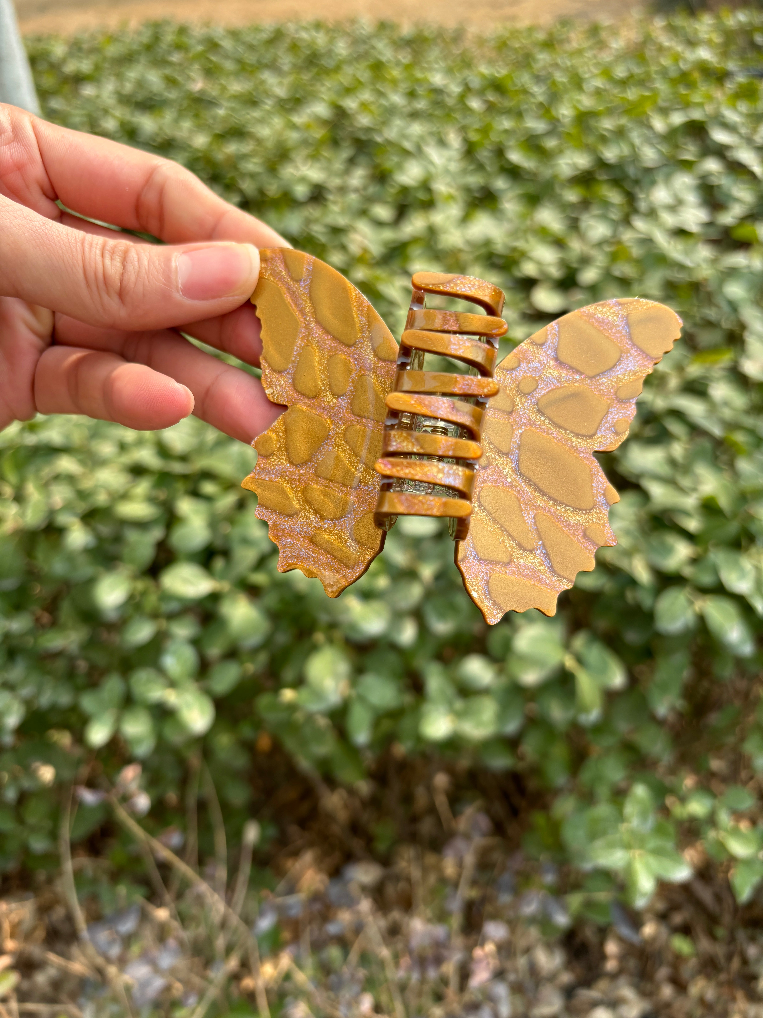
Q1. How far does the camera sit from the spot at pixel 340,611? Answer in centimeters.
A1. 31.1 centimeters

Q2. Could you estimate how far the butterfly clip right wing at pixel 557,451 is from the camera? Answer in centimeters.
A2. 23.1 centimeters

Q3. Guess how far the butterfly hair claw at pixel 444,429 is from the lens. Answer in centimeters.
A3. 23.0 centimeters

Q4. Please report the distance between the lens and the spot at pixel 12,464. Answer in centimeters.
A4. 33.9 centimeters

Q5. what is distance of the spot at pixel 174,615 to the camera
Answer in centimeters.
A5. 33.6 centimeters

Q6. So how far is the butterfly hair claw at pixel 444,429 from the butterfly clip right wing at pixel 557,451? Answer in centimeters.
A6. 2.7 centimeters

Q7. Compute the depth of the spot at pixel 644,525 in camera coordinates. Answer in centimeters.
A7. 31.9 centimeters

